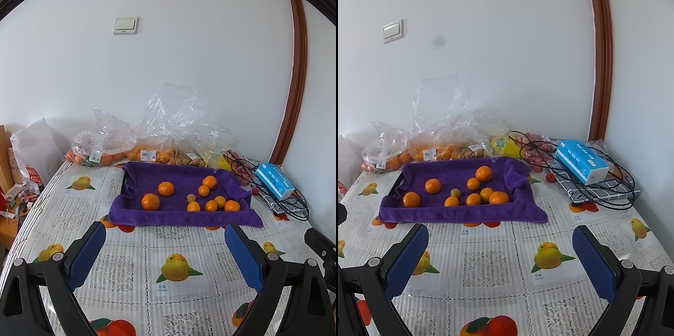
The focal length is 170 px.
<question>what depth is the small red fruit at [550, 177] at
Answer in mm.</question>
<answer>470 mm</answer>
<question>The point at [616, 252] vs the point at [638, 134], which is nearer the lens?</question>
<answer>The point at [616, 252]</answer>
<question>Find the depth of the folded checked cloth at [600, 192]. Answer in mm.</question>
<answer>411 mm</answer>
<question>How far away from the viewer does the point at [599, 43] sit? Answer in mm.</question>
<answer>481 mm</answer>
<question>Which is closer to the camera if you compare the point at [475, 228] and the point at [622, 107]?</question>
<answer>The point at [475, 228]</answer>
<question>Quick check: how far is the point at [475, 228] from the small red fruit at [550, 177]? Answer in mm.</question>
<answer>247 mm</answer>
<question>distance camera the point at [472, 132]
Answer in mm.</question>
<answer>471 mm</answer>
